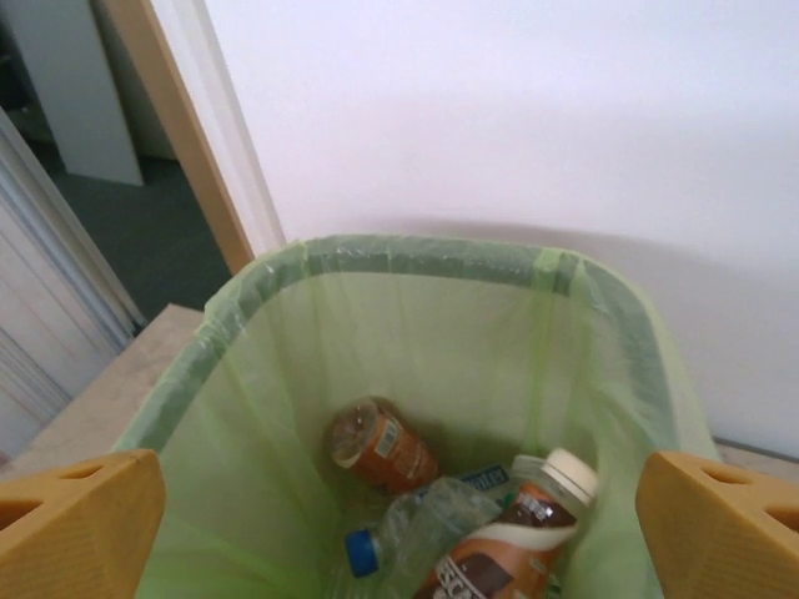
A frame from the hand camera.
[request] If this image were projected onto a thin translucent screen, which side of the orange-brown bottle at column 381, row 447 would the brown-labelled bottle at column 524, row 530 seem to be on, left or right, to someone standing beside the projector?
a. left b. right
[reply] b
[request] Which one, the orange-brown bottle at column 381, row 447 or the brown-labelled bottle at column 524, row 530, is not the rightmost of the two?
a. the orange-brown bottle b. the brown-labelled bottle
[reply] a
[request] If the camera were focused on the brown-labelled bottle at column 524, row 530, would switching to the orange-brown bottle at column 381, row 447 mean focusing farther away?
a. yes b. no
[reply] a
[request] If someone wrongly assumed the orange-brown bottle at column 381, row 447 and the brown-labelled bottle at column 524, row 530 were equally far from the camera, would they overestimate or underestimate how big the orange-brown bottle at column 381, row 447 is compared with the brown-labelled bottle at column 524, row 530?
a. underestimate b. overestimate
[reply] a
